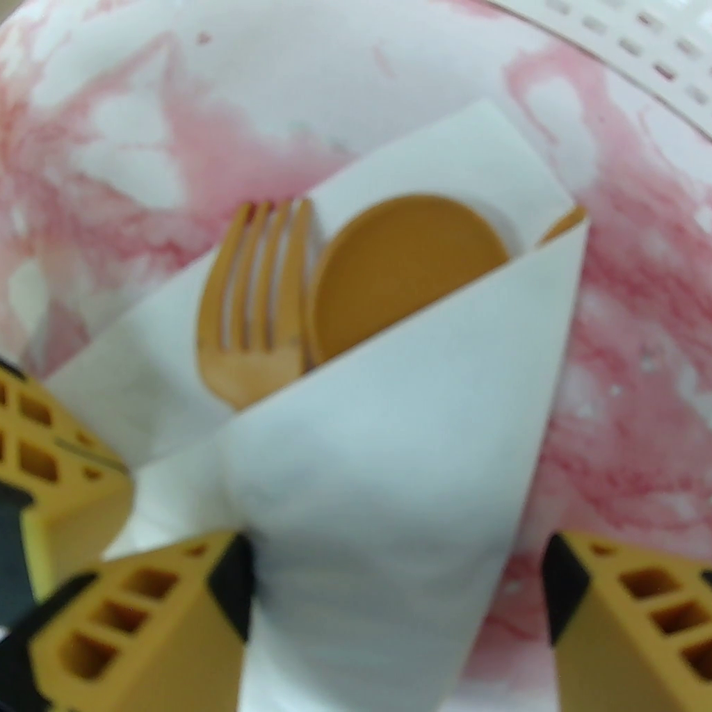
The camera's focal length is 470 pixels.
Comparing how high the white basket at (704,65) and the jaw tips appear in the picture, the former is higher.
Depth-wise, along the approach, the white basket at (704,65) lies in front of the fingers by 36 mm.
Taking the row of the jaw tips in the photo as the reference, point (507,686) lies below it.
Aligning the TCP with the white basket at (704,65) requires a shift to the right.
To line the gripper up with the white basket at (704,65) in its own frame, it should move 68 mm right and 107 mm up.
